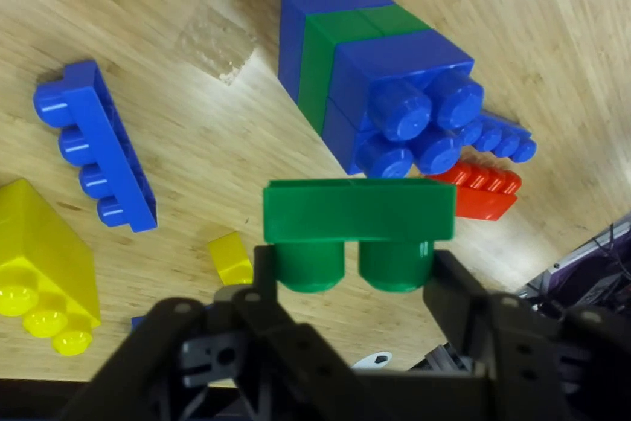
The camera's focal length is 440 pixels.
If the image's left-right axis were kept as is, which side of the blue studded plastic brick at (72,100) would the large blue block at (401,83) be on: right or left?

right

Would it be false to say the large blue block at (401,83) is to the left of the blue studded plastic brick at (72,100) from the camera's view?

yes

